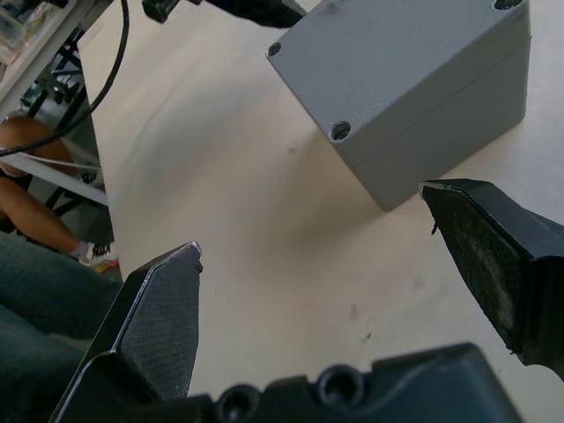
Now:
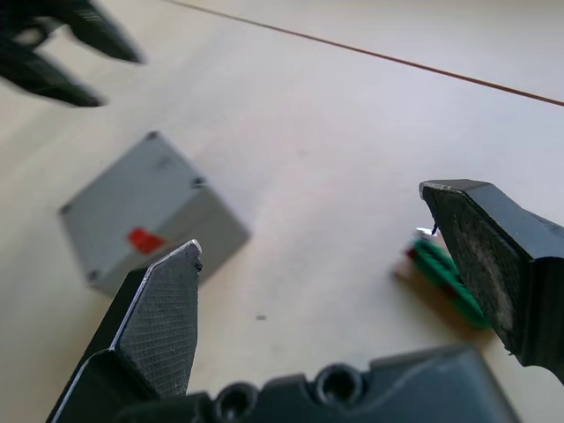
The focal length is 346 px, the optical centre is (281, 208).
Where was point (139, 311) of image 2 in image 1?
on the gripper
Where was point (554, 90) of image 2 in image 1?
out of view
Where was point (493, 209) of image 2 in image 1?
on the gripper
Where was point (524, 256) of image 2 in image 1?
on the gripper
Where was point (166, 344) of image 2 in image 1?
on the gripper
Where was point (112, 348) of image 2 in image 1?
on the gripper
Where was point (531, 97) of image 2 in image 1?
out of view
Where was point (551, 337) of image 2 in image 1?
on the gripper
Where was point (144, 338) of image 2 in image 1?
on the gripper
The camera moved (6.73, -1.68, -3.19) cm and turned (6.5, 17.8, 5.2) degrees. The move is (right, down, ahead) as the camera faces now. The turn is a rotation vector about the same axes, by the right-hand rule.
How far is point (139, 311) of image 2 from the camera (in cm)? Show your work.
In image 1: it moves with the camera, so can't triangulate
Estimated depth ≈ 7.1 cm
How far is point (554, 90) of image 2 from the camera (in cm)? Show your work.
In image 1: out of view, so can't triangulate
Estimated depth ≈ 20.7 cm
